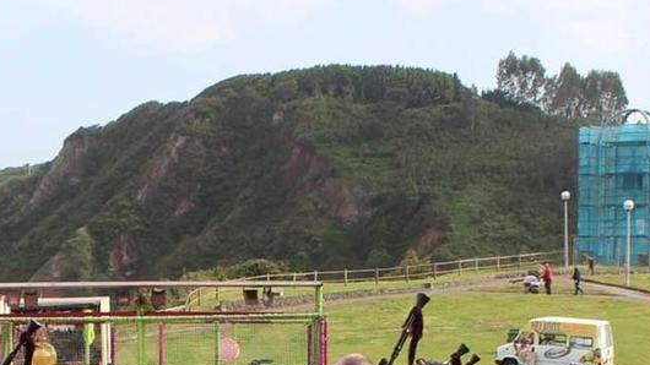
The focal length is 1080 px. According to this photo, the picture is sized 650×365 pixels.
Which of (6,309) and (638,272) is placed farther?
(638,272)

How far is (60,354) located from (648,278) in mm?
37756

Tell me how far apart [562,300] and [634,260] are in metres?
27.4

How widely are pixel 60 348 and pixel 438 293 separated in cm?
2919

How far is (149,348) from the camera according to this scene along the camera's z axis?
24416mm

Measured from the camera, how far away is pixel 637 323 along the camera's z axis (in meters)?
35.5

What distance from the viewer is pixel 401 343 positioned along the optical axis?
639cm

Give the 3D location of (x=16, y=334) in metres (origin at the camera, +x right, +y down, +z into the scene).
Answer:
(-3.84, 1.90, 13.64)

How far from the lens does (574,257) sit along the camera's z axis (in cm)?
5995

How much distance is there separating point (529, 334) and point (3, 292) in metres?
15.3

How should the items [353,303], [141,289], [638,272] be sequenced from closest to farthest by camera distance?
[141,289] → [353,303] → [638,272]

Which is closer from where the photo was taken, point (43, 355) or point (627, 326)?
point (43, 355)

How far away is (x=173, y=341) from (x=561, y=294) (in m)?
22.0

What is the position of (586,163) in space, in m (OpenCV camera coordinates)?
(17.19, -1.24, 70.04)

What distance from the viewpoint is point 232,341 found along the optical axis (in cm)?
1321

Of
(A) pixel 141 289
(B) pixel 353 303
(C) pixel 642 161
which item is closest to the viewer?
(A) pixel 141 289

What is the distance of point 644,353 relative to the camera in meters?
31.2

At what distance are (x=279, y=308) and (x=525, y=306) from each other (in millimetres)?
9067

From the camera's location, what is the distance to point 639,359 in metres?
30.5

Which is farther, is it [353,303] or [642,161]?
[642,161]

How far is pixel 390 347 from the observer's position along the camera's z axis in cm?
3151

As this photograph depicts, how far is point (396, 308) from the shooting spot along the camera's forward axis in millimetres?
39810

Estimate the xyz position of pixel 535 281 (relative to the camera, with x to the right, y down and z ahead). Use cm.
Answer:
(841, 395, 4280)
